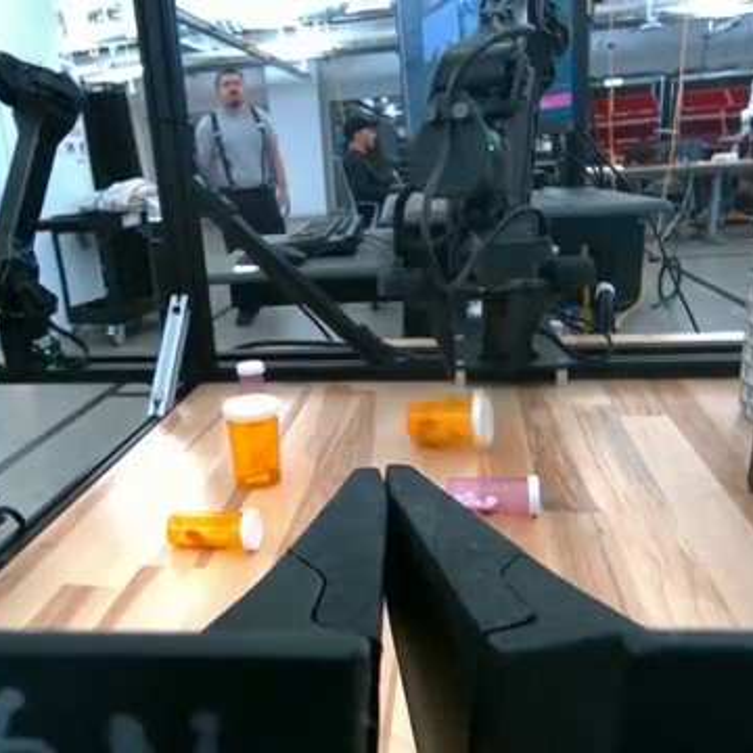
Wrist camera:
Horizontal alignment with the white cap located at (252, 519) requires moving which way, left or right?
For the white cap located at (252, 519), it's left.
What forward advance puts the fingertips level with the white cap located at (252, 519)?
That'd be 30.1 cm.
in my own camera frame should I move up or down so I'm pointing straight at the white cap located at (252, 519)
The answer is down.
